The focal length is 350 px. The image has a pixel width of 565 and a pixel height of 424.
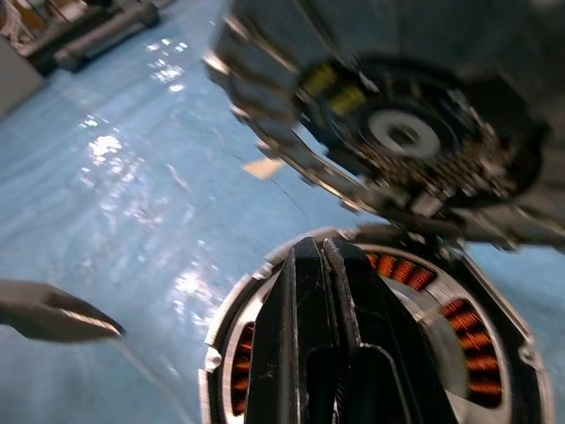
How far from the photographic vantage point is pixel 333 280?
7.9 cm

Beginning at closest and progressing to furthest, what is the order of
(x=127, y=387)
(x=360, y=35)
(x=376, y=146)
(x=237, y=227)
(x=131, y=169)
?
1. (x=360, y=35)
2. (x=376, y=146)
3. (x=127, y=387)
4. (x=237, y=227)
5. (x=131, y=169)

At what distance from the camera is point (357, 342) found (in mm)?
60

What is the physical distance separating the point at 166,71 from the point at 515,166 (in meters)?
0.461

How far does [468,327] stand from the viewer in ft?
0.318

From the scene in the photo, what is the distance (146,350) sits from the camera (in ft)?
0.538

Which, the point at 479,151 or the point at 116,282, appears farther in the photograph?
the point at 116,282

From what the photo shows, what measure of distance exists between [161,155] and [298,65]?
24.7 centimetres

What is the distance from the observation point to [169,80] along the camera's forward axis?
16.46 inches

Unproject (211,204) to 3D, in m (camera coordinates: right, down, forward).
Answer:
(-0.043, -0.006, 0.221)

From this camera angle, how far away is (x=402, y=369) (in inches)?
2.27

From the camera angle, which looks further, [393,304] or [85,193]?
[85,193]

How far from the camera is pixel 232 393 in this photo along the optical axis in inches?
4.03

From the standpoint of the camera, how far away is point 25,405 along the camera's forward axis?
0.555 ft

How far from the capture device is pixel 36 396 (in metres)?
0.171

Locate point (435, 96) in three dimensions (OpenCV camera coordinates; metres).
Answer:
(0.028, -0.021, 0.063)

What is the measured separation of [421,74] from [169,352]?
0.150 meters

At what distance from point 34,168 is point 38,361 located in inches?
11.56

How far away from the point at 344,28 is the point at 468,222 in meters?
0.058

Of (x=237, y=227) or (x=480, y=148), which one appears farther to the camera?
(x=237, y=227)

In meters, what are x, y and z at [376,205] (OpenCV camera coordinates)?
(0.029, -0.003, 0.105)

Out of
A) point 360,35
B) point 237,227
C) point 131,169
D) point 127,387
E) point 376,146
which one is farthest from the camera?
point 131,169
